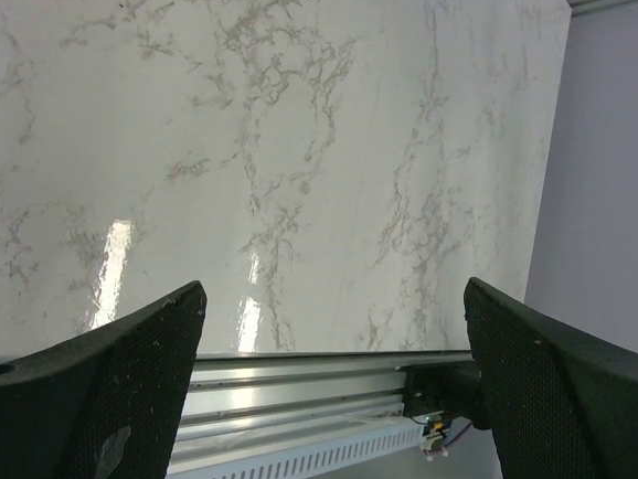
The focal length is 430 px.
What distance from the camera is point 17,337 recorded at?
29.1cm

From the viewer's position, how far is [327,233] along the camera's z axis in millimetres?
464

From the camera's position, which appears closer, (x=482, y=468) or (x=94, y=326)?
(x=94, y=326)

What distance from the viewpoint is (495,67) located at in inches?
26.22

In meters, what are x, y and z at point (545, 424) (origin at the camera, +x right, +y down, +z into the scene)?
(0.048, 0.039, 0.089)

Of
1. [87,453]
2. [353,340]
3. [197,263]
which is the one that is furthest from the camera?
[353,340]

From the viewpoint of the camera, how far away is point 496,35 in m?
0.659

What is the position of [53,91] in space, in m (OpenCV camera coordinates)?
(-0.175, -0.098, 0.289)

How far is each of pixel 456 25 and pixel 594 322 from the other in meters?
0.585

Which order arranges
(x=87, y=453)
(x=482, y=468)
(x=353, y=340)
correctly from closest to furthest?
(x=87, y=453)
(x=353, y=340)
(x=482, y=468)

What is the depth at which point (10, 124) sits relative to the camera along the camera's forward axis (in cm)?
27.6

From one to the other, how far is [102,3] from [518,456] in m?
0.356

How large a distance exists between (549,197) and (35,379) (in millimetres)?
947

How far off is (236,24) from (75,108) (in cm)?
15.2

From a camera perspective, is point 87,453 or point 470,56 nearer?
point 87,453

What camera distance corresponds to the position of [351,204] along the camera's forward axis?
483 millimetres

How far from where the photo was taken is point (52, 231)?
0.976 ft

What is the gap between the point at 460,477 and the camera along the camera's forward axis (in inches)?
28.25

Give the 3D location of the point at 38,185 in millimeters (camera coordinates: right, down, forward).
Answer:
(-185, -35, 289)

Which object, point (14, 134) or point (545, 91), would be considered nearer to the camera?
point (14, 134)

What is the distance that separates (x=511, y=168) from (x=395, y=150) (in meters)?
0.321

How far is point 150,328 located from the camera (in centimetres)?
10.9

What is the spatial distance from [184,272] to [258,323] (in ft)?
0.308
